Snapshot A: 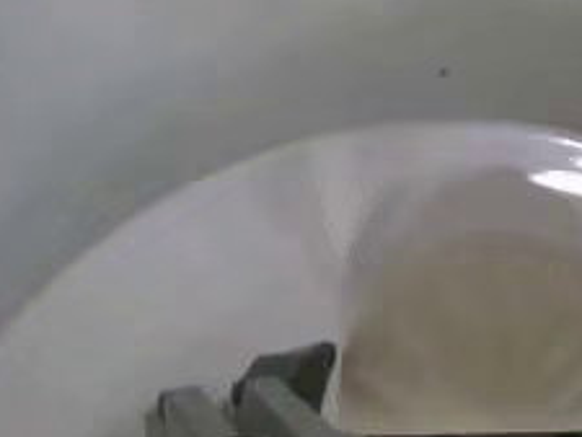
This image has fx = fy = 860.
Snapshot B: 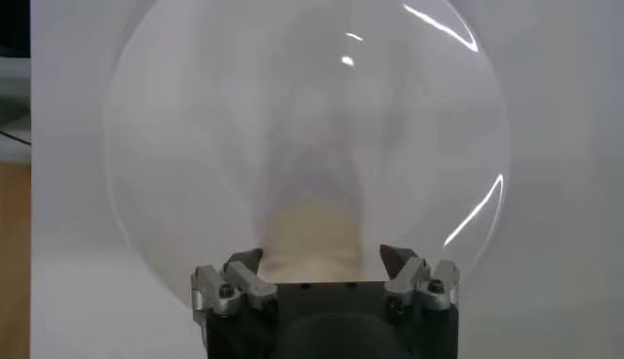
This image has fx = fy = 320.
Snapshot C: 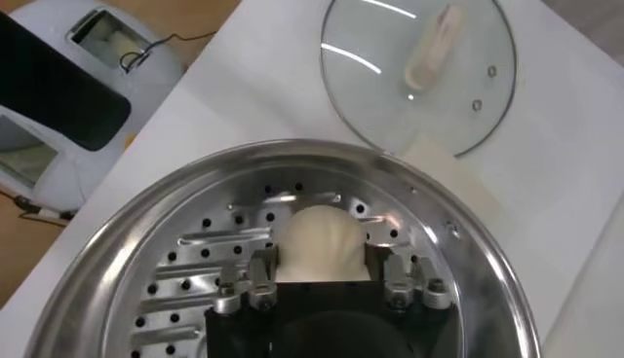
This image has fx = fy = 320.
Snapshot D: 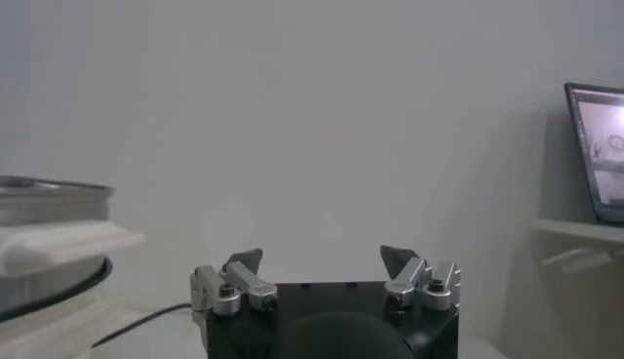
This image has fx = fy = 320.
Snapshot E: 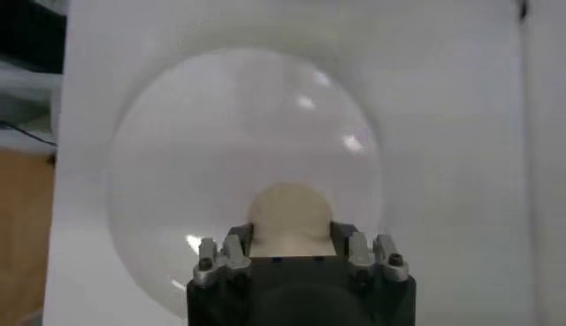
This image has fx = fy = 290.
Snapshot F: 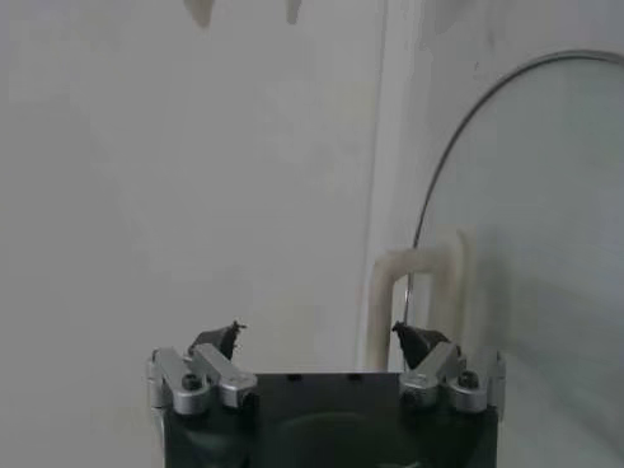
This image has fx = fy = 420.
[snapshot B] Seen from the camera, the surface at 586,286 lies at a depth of 0.291 meters.
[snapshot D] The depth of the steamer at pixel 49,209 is 0.204 meters.
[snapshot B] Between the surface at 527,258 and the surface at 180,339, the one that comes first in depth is the surface at 180,339.
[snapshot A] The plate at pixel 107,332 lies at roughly 0.244 meters from the camera.
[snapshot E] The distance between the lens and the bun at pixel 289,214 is 0.231 meters.
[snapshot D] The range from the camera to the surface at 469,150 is 0.593 meters.
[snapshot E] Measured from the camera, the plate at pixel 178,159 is 0.342 meters away.
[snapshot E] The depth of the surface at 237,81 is 0.343 meters.
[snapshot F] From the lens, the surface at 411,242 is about 0.388 meters away.
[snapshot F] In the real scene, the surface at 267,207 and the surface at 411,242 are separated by 0.225 meters, point to point.
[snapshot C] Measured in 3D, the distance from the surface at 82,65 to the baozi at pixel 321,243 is 0.951 meters.
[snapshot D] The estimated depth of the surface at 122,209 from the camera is 0.538 meters.
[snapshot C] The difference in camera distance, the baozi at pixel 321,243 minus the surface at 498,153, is -0.220 meters.
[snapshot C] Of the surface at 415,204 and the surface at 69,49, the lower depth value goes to the surface at 415,204.
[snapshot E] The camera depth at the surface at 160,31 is 0.359 meters.
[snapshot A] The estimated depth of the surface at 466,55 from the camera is 0.264 meters.
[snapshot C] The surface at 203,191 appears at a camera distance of 0.249 meters.
